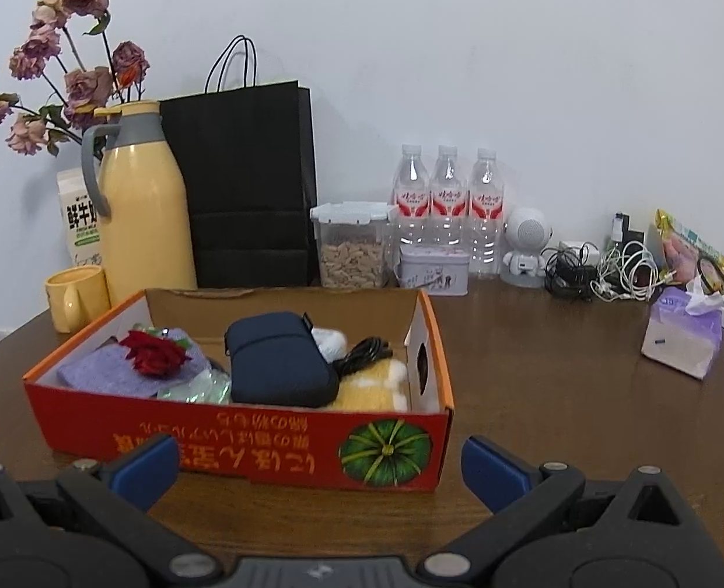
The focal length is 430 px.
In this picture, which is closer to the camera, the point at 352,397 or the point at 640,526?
the point at 640,526

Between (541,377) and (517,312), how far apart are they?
18.9cm

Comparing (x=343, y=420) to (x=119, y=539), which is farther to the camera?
(x=343, y=420)

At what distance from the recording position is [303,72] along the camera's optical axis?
68.0 cm

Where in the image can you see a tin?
[432, 270]

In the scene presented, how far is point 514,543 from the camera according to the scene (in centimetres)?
5.9

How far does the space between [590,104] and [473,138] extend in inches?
9.63

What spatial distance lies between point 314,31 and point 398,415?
674 millimetres

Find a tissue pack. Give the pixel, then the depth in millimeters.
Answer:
(683, 332), 415 millimeters

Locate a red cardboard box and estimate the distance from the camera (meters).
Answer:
[263,445], 0.262 meters

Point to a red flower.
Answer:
(155, 355)

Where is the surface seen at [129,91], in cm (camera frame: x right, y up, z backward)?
(-35.3, 33.1, -55.9)

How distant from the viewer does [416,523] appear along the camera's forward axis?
24.9 centimetres

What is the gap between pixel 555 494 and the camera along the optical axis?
0.07m

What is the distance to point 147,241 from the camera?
0.54 m

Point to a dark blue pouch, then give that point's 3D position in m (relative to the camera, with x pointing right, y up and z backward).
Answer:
(277,361), at (-0.058, -0.047, -0.296)

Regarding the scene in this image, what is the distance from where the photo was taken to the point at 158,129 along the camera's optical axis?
0.54 metres

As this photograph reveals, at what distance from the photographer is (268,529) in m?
0.24

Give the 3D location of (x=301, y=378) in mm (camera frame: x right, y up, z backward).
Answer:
(-40, -55, -280)

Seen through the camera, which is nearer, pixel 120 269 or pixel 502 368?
pixel 502 368

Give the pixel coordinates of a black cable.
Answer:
(365, 349)

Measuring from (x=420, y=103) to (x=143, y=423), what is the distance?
64.7 centimetres

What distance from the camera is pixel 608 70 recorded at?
633 millimetres
